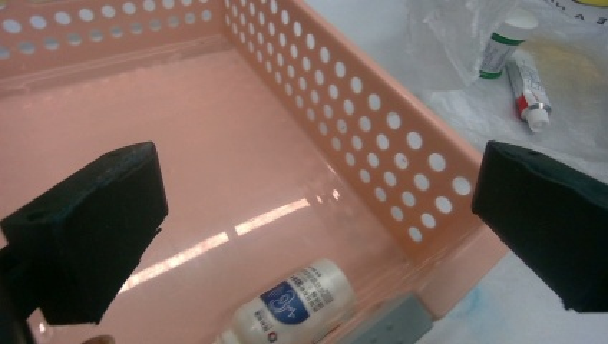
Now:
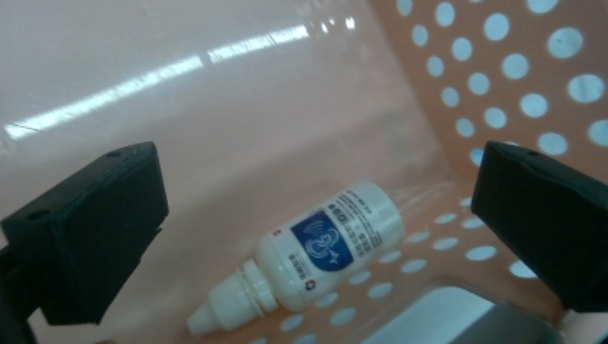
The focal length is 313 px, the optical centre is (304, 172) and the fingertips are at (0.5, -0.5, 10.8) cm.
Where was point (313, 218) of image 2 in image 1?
[276, 286]
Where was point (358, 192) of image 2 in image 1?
[315, 266]
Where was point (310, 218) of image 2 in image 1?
[274, 287]
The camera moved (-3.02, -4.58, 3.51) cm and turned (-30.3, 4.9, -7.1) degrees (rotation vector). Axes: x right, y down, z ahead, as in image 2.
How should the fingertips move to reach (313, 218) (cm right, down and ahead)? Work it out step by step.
Match in image 1: (276, 286)
Lens distortion: small
With the camera's turn undone = (276, 286) rotated by (30.3, -4.9, 7.1) degrees = (247, 110)
Parallax in y = 110 - 218 = -108 px
Pixels from centre = 110 - 172 = -62 px
Depth = (focal length * move down - pixels from centre * move ahead) / parallax = (313 * (-4.58) - (-62) * 3.51) / (-108) = (-1433.54 - (-217.62)) / (-108) = -1215.92 / (-108) = 11.3 cm
Right of the camera = (x - centre x) * depth / focal length = (313 - 304) * 11.3 / 313 = 0.3 cm
Down from the camera = (y - centre y) * depth / focal length = (218 - 172) * 11.3 / 313 = 1.7 cm
Offset = (right, down, depth) - fingertips = (0.3, 1.7, 11.3) - (0.5, -0.5, 10.8) = (-0.2, 2.2, 0.5) cm
Would the fingertips close on that exact spot? no
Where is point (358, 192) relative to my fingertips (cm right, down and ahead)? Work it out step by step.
Match in image 1: (315, 266)
Lens distortion: small
With the camera's turn undone = (315, 266) rotated by (30.3, -4.9, 7.1) degrees = (287, 96)
Parallax in y = 96 - 192 = -96 px
Pixels from centre = 96 - 172 = -76 px
Depth = (focal length * move down - pixels from centre * move ahead) / parallax = (313 * (-4.58) - (-76) * 3.51) / (-96) = (-1433.54 - (-266.76)) / (-96) = -1166.78 / (-96) = 12.2 cm
Right of the camera = (x - centre x) * depth / focal length = (358 - 304) * 12.2 / 313 = 2.1 cm
Down from the camera = (y - centre y) * depth / focal length = (192 - 172) * 12.2 / 313 = 0.8 cm
Offset = (right, down, depth) - fingertips = (2.1, 0.8, 12.2) - (0.5, -0.5, 10.8) = (1.6, 1.3, 1.4) cm
Would the fingertips close on that exact spot? maybe
